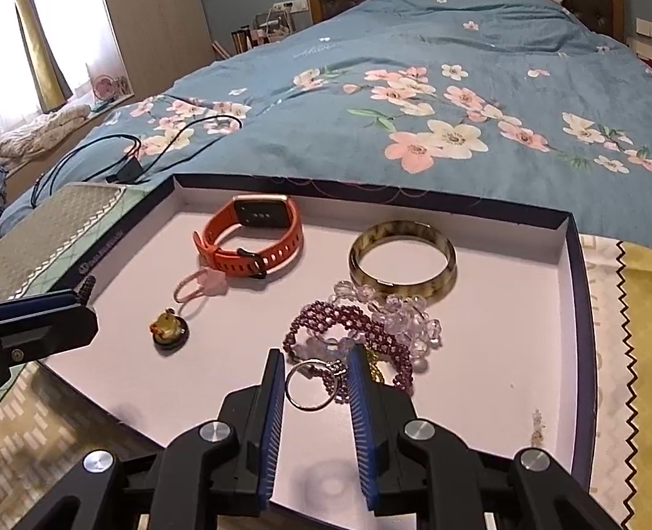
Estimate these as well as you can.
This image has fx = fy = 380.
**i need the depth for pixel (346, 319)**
18.0 centimeters

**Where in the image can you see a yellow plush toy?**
I don't see any yellow plush toy in this image.

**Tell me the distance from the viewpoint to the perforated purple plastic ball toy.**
I'd need a view that shows the perforated purple plastic ball toy, and this one doesn't.

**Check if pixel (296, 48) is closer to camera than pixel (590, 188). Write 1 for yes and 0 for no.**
0

